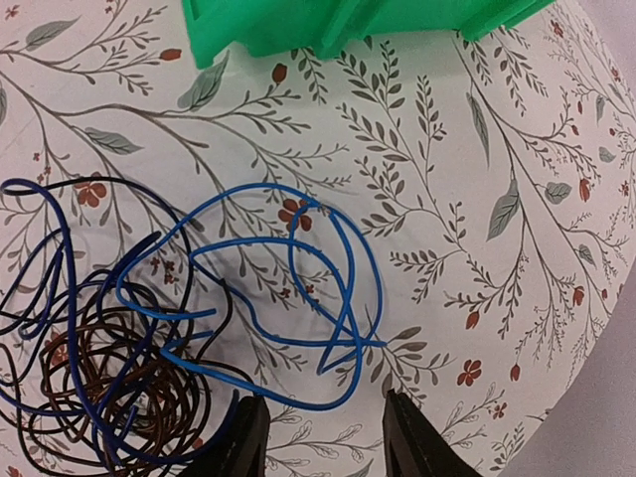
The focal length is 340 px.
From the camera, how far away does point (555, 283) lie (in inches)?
7.05

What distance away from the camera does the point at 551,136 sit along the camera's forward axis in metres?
0.18

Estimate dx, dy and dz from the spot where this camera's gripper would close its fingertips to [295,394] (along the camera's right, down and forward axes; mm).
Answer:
(-12, 19, 49)

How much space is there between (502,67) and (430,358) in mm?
172

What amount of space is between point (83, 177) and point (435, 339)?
7.11 inches

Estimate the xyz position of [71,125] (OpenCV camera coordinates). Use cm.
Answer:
(-11.0, -4.9, 11.6)

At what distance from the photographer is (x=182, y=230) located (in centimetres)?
12.5

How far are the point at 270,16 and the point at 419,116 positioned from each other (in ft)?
0.29

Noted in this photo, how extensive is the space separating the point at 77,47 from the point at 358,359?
0.20m

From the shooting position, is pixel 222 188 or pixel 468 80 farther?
pixel 468 80

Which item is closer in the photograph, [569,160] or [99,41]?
[99,41]

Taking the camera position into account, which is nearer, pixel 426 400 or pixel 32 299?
pixel 32 299

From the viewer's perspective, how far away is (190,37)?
3.93 inches

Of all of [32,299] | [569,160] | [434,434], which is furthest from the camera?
[569,160]

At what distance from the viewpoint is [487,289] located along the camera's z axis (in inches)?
6.49

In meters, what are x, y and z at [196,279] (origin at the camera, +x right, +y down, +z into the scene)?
(-0.050, 0.018, 0.132)

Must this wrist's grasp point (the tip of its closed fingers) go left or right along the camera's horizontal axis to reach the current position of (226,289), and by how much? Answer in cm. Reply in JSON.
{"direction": "left", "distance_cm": 3.9}

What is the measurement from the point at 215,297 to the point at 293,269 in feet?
0.11

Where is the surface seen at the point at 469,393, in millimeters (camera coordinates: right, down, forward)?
(85, 89, 165)

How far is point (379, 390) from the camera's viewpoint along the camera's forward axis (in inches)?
5.99

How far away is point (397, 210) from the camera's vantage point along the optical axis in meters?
0.15

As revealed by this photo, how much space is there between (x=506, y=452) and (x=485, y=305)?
0.12m

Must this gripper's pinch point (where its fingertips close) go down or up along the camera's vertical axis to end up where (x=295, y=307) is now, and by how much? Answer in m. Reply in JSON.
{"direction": "up", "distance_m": 0.022}

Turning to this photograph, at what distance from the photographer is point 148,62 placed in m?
0.12

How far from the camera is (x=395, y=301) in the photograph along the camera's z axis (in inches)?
5.99

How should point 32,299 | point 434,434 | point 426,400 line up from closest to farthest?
point 434,434 → point 32,299 → point 426,400

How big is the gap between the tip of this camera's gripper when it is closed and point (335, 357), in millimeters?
53
